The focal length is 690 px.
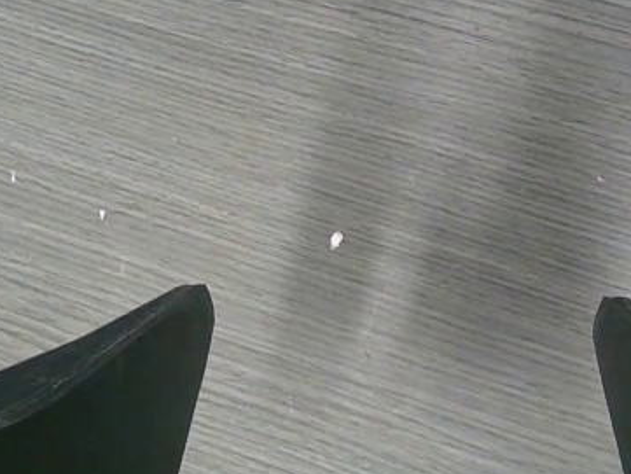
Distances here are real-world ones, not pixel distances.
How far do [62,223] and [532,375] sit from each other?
16.3cm

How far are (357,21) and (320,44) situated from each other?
0.043ft

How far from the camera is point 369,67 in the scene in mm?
205

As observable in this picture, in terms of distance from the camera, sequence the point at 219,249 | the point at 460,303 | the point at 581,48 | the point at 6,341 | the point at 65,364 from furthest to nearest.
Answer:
the point at 6,341, the point at 219,249, the point at 460,303, the point at 581,48, the point at 65,364

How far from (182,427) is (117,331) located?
3.0 cm

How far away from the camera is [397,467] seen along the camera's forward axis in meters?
0.220

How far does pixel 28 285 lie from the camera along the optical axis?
25.0cm

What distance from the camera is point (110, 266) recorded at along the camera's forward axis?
24.0cm

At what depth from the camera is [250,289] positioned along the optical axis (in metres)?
0.226

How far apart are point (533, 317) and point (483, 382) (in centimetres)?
2.6

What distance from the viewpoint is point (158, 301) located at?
13.8 cm

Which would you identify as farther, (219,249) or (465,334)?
(219,249)

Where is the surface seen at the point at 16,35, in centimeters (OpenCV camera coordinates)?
(-9.7, -6.6, 23.9)

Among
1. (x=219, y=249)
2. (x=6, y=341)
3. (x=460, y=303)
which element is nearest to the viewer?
(x=460, y=303)

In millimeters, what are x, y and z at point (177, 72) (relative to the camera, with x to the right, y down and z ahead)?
(-43, -52, 224)

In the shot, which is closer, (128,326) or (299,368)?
(128,326)

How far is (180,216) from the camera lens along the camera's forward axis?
0.230 meters

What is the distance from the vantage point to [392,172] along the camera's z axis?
208mm

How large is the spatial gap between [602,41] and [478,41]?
35 mm

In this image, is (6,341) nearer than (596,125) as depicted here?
No

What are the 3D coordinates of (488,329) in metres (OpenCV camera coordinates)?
(0.053, 0.028, 0.205)

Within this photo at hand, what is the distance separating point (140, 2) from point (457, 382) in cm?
15.6

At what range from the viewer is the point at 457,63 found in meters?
0.198
